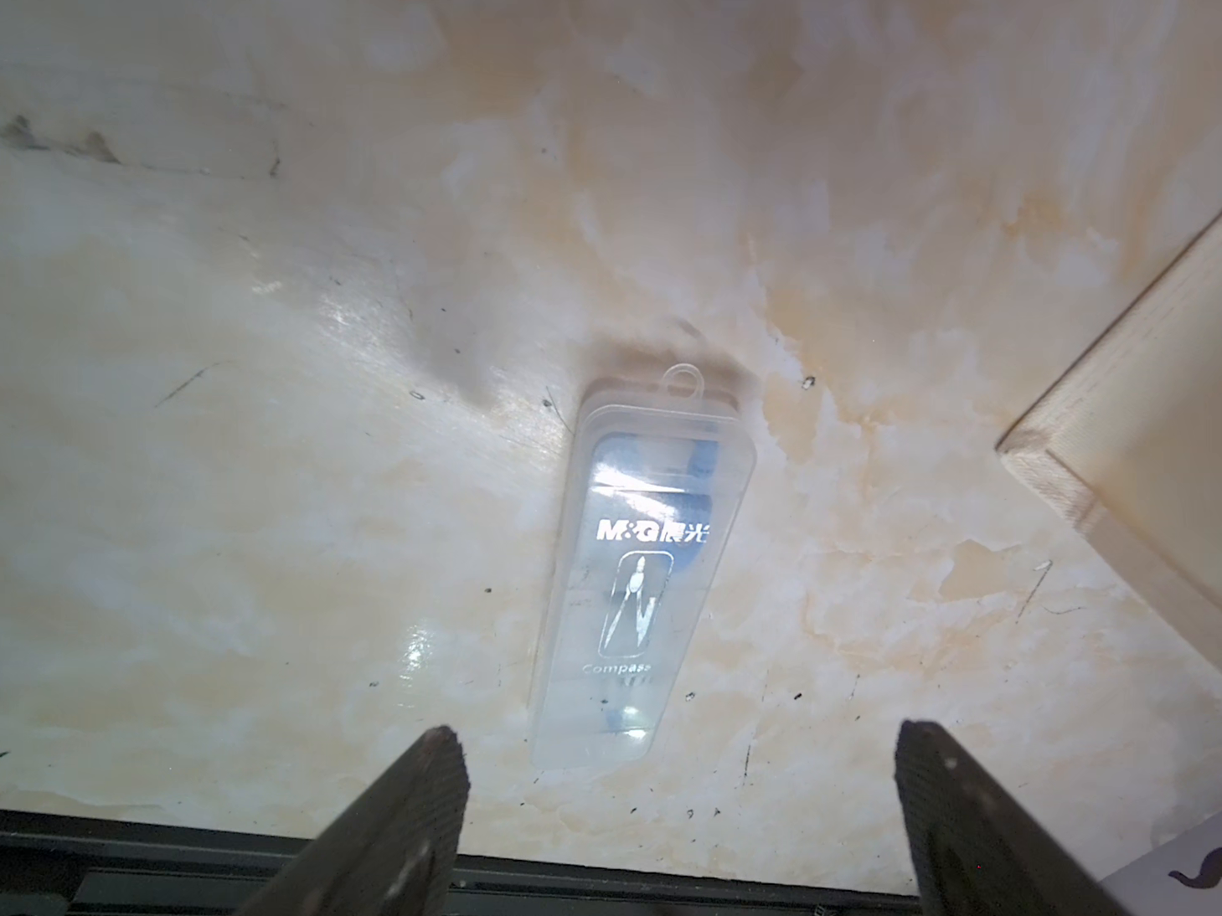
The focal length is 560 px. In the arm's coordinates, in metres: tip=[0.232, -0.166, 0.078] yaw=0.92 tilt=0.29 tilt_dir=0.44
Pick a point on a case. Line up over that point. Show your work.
Case: at (639, 563)
Where the gripper would land: (615, 542)
Offset right in the picture ≈ 0.006 m
Offset up in the picture ≈ -0.009 m
Picture right, in the arm's axes = (cos(yaw), sin(yaw)) = (cos(0.92), sin(0.92)) = (0.606, 0.796)
Picture up, in the arm's axes = (-sin(yaw), cos(yaw)) = (-0.796, 0.606)
Move = offset right × picture right + offset up × picture up = 0.006 × (0.606, 0.796) + (-0.009) × (-0.796, 0.606) = (0.011, -0.001) m
New position = tip + move = (0.232, -0.166) + (0.011, -0.001) = (0.243, -0.167) m
Distance to move = √(0.011² + (-0.001)²) = 0.011 m
Lined up before moving (within 0.02 m)? 0.011 < 0.02, so yes
